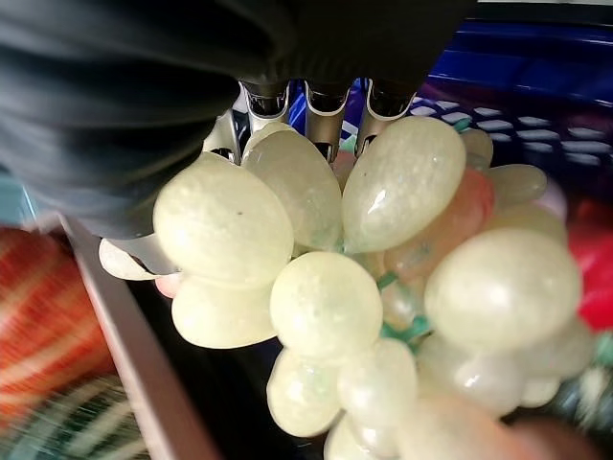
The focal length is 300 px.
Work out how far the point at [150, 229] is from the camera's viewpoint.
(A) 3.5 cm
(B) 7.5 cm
B
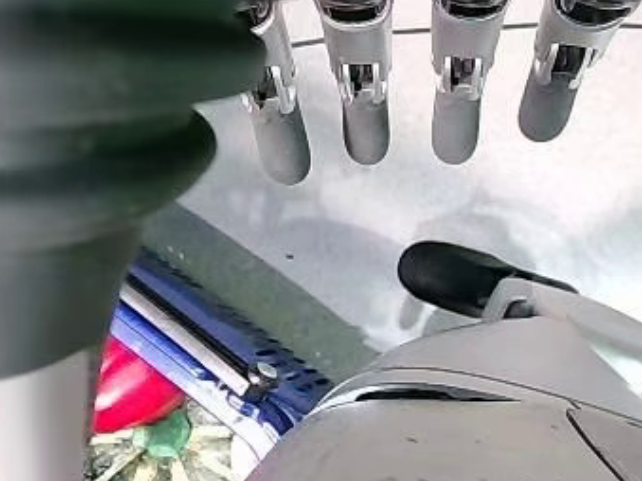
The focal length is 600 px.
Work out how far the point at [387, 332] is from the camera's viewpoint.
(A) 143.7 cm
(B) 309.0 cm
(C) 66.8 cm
C
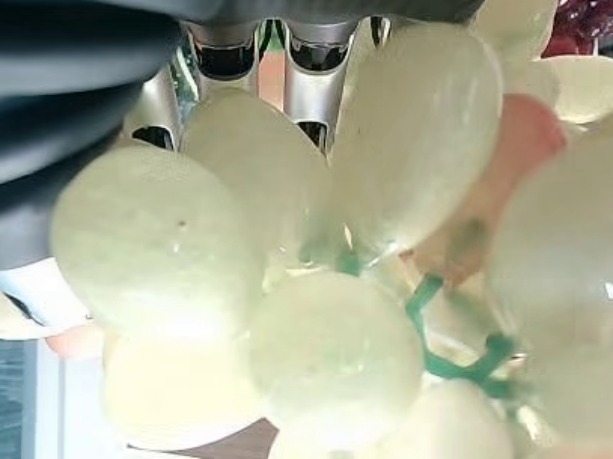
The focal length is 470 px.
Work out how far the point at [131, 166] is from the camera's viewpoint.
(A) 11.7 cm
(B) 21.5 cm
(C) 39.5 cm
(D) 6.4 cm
D
